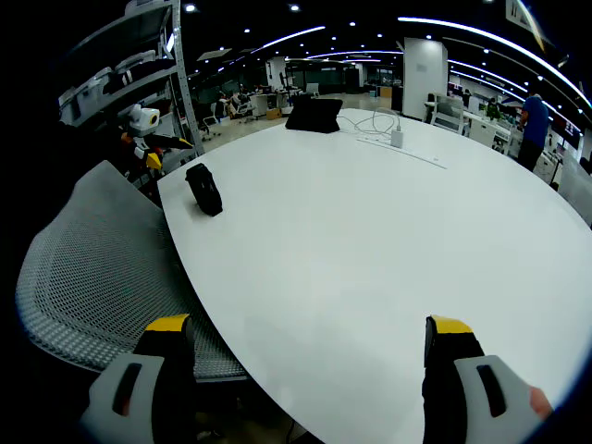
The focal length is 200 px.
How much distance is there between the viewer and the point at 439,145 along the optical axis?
0.542 m

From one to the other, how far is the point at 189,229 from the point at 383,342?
35.1 centimetres

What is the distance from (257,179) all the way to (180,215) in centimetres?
18.9

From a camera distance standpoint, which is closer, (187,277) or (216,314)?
(216,314)

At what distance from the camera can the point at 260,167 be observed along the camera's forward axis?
1.557 feet

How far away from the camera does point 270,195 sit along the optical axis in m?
0.371

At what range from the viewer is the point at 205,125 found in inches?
133.55

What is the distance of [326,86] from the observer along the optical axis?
511.4 centimetres

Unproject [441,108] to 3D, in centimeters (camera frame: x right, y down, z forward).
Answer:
(204.2, -175.6, 197.8)

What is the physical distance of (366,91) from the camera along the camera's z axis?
518.3 cm

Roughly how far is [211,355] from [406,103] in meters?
6.026

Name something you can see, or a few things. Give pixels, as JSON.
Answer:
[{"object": "mesh chair", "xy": [84, 268]}]

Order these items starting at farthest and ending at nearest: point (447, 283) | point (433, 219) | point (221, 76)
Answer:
1. point (221, 76)
2. point (433, 219)
3. point (447, 283)

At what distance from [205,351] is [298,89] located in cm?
614.0

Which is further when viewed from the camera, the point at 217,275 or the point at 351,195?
the point at 351,195

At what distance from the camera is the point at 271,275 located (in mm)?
236

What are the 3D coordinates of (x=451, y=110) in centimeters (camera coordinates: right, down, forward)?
(212.8, -167.8, 184.4)

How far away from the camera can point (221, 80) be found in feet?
14.493
